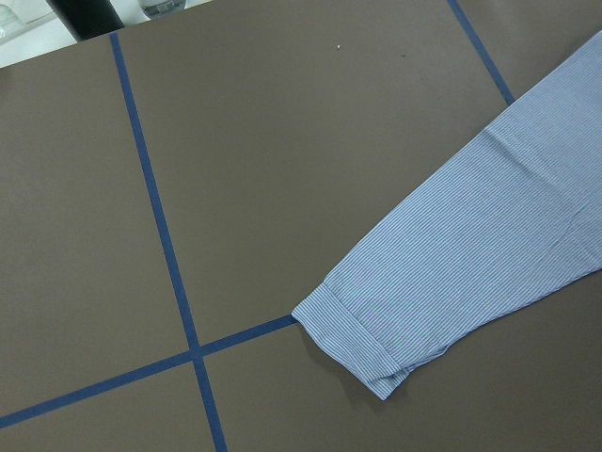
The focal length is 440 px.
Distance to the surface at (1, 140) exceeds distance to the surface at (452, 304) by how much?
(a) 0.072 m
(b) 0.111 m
a

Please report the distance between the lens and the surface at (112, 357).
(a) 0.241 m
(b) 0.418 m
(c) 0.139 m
b

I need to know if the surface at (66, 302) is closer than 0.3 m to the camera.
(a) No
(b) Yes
a

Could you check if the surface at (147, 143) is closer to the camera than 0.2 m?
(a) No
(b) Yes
a

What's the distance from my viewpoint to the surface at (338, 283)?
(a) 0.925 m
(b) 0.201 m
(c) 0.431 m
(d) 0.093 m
c

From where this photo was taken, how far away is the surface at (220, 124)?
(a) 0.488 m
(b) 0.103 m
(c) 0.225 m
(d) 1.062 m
a

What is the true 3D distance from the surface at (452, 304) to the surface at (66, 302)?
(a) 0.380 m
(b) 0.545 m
a

